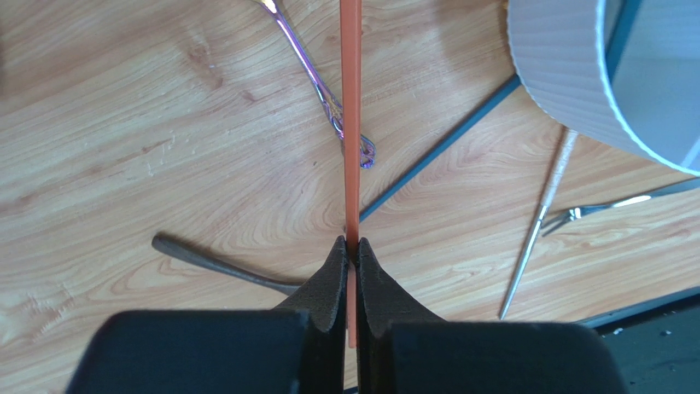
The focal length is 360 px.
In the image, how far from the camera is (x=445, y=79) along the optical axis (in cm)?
21.7

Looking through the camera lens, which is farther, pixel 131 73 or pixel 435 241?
pixel 435 241

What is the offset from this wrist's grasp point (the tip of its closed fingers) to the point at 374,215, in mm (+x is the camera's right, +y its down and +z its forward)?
(14, -9, 102)

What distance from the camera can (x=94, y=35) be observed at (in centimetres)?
20.0

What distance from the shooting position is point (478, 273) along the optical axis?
27.5 centimetres

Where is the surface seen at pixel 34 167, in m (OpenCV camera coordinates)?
(-0.208, -0.022, 0.228)

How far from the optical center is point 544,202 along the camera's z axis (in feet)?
0.822

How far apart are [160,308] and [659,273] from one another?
39.8cm

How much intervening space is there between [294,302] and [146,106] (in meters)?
0.194

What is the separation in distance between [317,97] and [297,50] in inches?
1.15

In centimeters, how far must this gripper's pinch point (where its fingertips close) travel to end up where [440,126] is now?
11.7

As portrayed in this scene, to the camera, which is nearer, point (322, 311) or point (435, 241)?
point (322, 311)

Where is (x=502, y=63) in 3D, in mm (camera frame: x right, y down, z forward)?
(90, -83, 215)

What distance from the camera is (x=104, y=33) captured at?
0.199 m

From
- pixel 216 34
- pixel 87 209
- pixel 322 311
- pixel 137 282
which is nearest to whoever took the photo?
pixel 322 311

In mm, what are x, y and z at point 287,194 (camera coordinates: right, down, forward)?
(-46, -4, 243)

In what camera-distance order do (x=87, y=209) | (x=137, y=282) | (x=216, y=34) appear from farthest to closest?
1. (x=137, y=282)
2. (x=87, y=209)
3. (x=216, y=34)

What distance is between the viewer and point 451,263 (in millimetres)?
270

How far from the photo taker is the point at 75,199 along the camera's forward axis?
0.781 feet

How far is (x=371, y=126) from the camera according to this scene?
227 mm

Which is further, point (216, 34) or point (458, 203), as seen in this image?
point (458, 203)

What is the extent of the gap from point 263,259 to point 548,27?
0.725 ft

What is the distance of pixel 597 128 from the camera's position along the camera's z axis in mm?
150

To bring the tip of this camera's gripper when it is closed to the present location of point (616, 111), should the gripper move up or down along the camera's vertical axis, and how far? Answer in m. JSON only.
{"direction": "up", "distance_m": 0.052}

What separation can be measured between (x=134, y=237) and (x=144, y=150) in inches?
2.61

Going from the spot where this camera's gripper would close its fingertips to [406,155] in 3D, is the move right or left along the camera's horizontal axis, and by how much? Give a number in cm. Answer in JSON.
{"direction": "right", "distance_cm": 3.4}

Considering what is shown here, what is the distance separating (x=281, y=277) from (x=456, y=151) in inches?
6.15
